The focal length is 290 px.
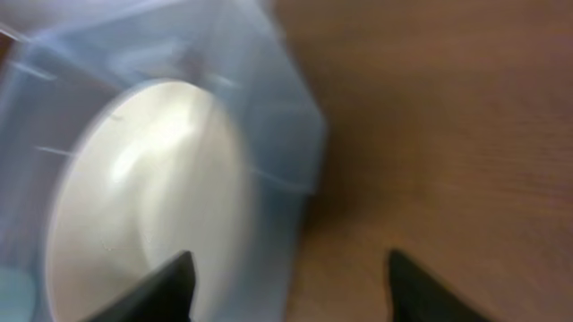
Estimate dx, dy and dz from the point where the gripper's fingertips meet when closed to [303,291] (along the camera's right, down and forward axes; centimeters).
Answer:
(1.4, 6.0, 11.5)

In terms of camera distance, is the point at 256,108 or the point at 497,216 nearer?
the point at 497,216

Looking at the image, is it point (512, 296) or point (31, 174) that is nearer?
point (512, 296)

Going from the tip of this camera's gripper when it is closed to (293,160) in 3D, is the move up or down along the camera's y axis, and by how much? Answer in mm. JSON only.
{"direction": "up", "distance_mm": 34}

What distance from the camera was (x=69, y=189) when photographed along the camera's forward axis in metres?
0.263

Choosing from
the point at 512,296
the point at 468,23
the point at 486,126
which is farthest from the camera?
the point at 468,23

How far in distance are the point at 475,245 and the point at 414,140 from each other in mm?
76

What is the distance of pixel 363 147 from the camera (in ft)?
0.728

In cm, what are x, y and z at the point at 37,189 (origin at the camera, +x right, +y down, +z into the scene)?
(-38.5, 4.6, 44.9)

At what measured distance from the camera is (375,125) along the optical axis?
22.3 centimetres

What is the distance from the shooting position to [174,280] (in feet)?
0.262

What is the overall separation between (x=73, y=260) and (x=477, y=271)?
12.01 inches

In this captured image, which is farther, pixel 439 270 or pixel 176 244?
pixel 176 244

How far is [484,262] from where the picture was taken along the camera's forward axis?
16.6 cm

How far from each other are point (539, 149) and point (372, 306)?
5.43 inches

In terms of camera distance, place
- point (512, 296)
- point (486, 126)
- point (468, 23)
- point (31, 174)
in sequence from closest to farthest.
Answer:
1. point (512, 296)
2. point (486, 126)
3. point (468, 23)
4. point (31, 174)

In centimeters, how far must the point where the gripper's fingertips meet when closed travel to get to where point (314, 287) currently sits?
12.8

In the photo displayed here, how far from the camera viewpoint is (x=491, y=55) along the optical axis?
0.198 metres

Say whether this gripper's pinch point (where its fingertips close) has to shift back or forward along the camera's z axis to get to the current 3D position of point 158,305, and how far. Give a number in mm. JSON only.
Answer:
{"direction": "back", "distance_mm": 23}

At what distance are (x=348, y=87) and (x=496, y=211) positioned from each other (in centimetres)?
13.8

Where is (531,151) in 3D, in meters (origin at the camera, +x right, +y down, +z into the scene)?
(0.147, -0.005, 0.171)

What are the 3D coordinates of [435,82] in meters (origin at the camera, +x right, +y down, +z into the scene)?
(0.111, -0.056, 0.211)

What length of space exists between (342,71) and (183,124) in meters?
0.146

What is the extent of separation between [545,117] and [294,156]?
0.540ft

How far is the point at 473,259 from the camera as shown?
0.169 metres

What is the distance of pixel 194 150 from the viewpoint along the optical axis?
258 mm

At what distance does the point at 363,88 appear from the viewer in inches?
9.35
